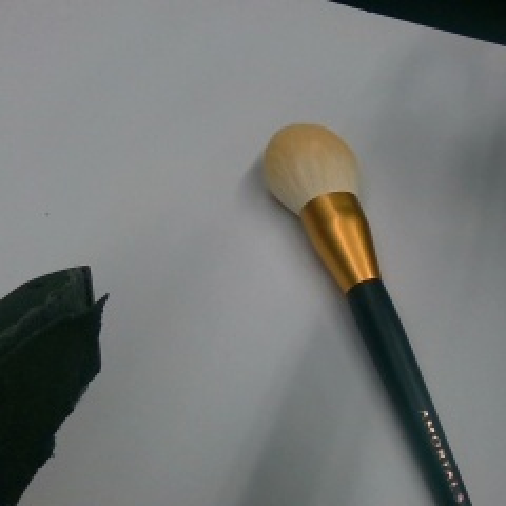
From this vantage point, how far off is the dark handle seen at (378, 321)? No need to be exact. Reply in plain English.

The camera sees the dark handle seen at (378, 321) at a depth of 18 centimeters.

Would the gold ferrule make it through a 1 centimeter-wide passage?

No

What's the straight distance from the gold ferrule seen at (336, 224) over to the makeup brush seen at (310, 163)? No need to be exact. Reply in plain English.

Measured point to point, the gold ferrule seen at (336, 224) and the makeup brush seen at (310, 163) are 3 centimeters apart.

